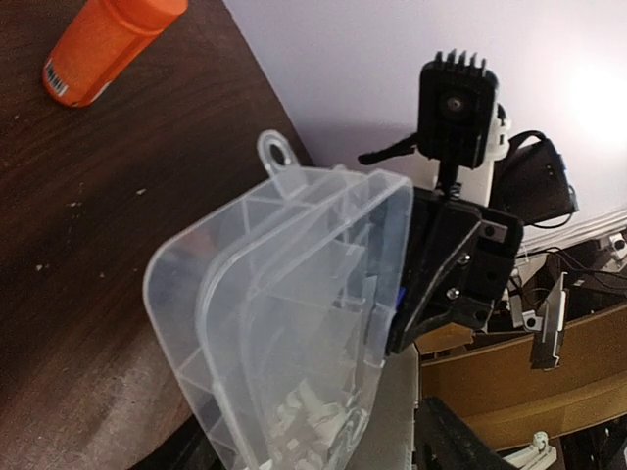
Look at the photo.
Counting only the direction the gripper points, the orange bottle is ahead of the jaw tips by 4 inches.
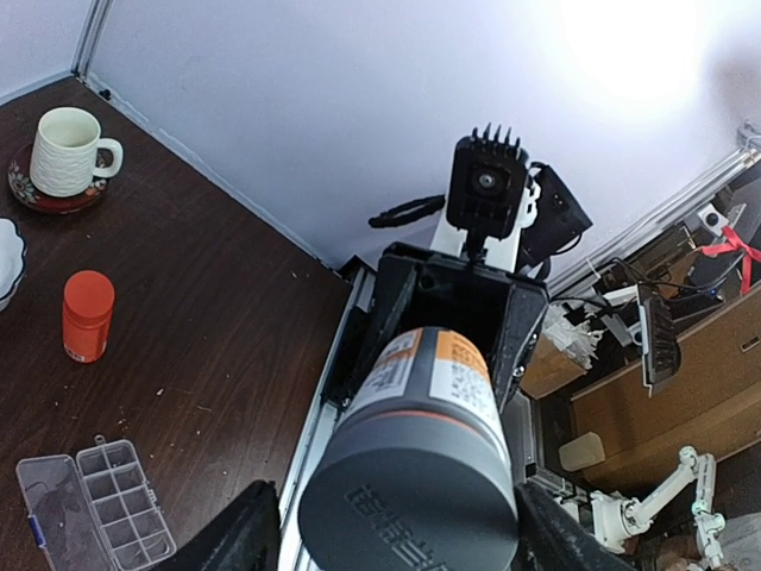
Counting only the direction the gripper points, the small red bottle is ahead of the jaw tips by 8 inches.
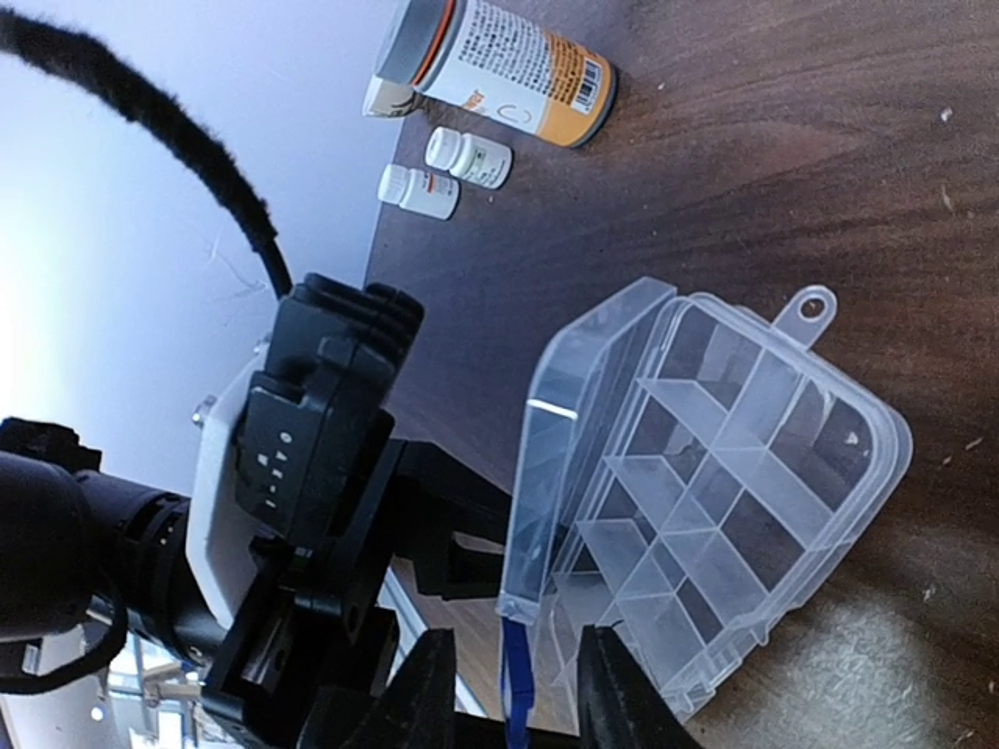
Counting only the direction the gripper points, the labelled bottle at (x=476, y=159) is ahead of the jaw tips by 11 inches.
